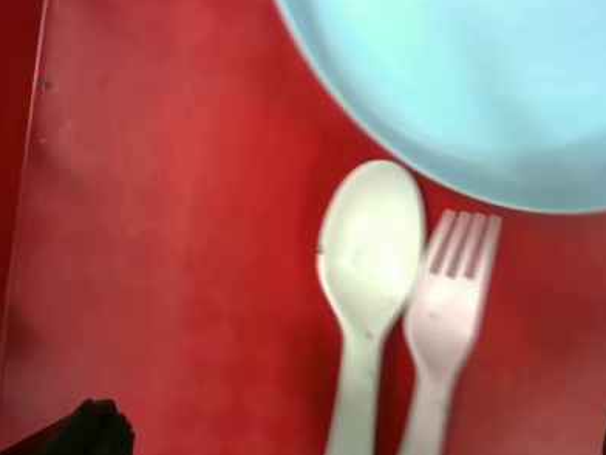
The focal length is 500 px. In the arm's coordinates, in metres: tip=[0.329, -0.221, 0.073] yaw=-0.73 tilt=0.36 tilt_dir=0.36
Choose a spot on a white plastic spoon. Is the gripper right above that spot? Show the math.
White plastic spoon: at (368, 257)
Spot straight below the gripper: (327, 319)
Gap right in the picture ≈ 0.012 m
Gap up in the picture ≈ 0.021 m
Picture right, in the arm's axes = (cos(yaw), sin(yaw)) = (cos(-0.73), sin(-0.73)) = (0.745, -0.667)
Picture up, in the arm's axes = (-sin(yaw), cos(yaw)) = (0.667, 0.745)
Move = gap right × picture right + gap up × picture up = 0.012 × (0.745, -0.667) + 0.021 × (0.667, 0.745) = (0.023, 0.008) m
Goal = tip + move = (0.329, -0.221) + (0.023, 0.008) = (0.352, -0.213) m
Length of the move = √(0.023² + 0.008²) = 0.024 m
Lined up (within 0.02 m)? 0.024 ≥ 0.02, so no
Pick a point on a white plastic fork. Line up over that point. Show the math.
White plastic fork: at (453, 280)
Spot straight below the gripper: (327, 319)
Gap right in the picture ≈ 0.040 m
Gap up in the picture ≈ 0.013 m
Picture right, in the arm's axes = (cos(yaw), sin(yaw)) = (cos(-0.73), sin(-0.73)) = (0.745, -0.667)
Picture up, in the arm's axes = (-sin(yaw), cos(yaw)) = (0.667, 0.745)
Move = gap right × picture right + gap up × picture up = 0.040 × (0.745, -0.667) + 0.013 × (0.667, 0.745) = (0.038, -0.017) m
Goal = tip + move = (0.329, -0.221) + (0.038, -0.017) = (0.367, -0.238) m
Length of the move = √(0.038² + (-0.017)²) = 0.042 m
Lined up before the move (within 0.02 m)? 0.042 ≥ 0.02, so no
